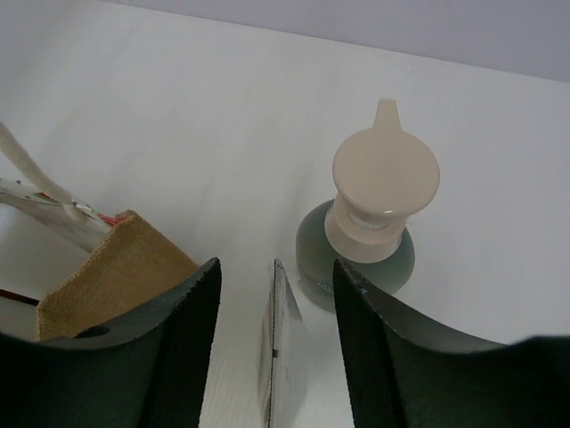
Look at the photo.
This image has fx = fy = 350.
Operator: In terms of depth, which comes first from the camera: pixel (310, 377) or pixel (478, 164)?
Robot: Pixel (310, 377)
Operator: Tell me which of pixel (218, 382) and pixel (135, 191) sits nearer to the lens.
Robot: Pixel (218, 382)
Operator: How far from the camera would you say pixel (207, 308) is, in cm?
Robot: 12.2 cm
